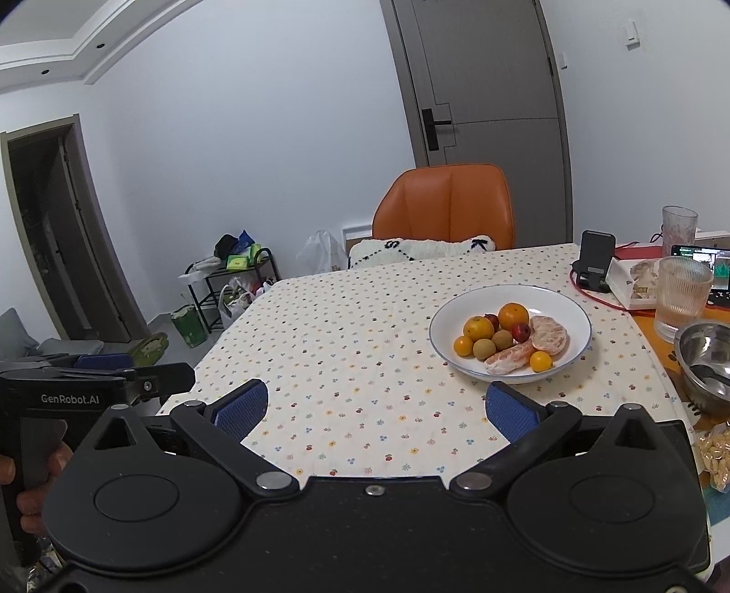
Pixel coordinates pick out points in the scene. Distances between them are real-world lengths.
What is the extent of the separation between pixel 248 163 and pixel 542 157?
5.721ft

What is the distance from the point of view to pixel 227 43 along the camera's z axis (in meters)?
1.521

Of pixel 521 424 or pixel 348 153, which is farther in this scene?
pixel 348 153

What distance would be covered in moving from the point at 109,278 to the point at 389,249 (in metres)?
2.622

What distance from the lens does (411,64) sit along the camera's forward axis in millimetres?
1501

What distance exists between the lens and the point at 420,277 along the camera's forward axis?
669mm

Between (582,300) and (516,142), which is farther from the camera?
(516,142)

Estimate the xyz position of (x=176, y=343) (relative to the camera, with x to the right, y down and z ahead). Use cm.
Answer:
(-151.6, 32.1, 227.2)

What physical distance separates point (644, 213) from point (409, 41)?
1.433 meters

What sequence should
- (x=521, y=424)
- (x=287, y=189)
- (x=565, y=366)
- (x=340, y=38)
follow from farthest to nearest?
1. (x=287, y=189)
2. (x=340, y=38)
3. (x=565, y=366)
4. (x=521, y=424)

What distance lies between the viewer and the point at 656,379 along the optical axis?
0.285m

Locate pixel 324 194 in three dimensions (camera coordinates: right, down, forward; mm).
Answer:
(-306, -635, 1941)

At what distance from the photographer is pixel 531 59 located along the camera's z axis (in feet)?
4.461

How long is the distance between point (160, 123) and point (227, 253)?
44.27 inches

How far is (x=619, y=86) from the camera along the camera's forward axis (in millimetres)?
841

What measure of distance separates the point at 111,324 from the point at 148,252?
2.873 ft

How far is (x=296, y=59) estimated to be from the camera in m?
1.561

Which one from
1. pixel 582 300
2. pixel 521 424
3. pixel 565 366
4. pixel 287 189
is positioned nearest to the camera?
pixel 521 424

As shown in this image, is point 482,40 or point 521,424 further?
point 482,40

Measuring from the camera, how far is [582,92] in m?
1.169

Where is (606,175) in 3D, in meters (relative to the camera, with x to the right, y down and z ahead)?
(1.033, -0.564, 1.197)

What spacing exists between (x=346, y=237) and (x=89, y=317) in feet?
9.154

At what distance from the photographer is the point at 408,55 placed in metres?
1.478
